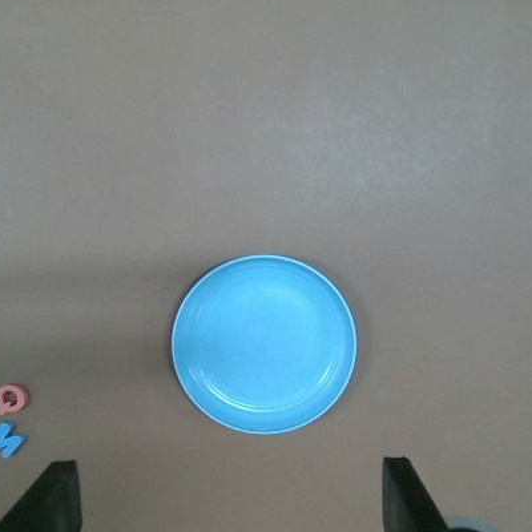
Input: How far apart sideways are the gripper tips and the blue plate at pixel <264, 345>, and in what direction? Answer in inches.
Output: 0.5 inches to the right
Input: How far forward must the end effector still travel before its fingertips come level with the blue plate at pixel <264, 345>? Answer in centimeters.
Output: 40.3 centimeters
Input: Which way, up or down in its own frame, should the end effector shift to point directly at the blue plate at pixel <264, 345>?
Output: down
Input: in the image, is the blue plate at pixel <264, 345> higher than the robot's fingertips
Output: yes
